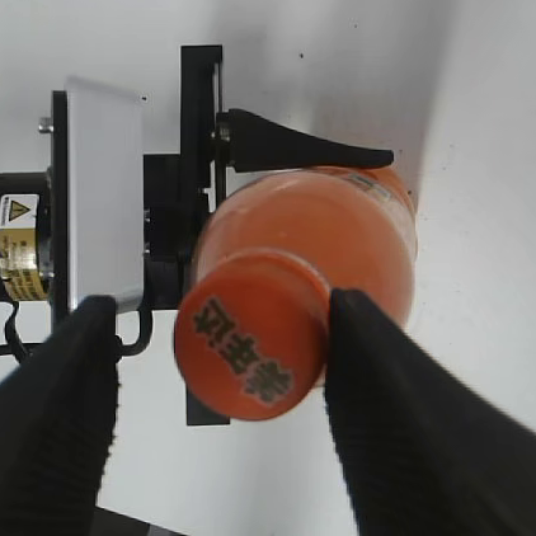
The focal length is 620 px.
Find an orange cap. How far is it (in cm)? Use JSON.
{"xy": [253, 320], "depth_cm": 11.4}
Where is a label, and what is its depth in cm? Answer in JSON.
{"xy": [18, 269], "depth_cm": 24.4}
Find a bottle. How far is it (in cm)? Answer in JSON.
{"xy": [300, 234], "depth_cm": 14.6}
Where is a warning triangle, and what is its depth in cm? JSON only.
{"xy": [18, 208], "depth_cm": 24.3}
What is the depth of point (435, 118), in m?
0.319
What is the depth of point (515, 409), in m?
0.324
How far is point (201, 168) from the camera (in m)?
0.252
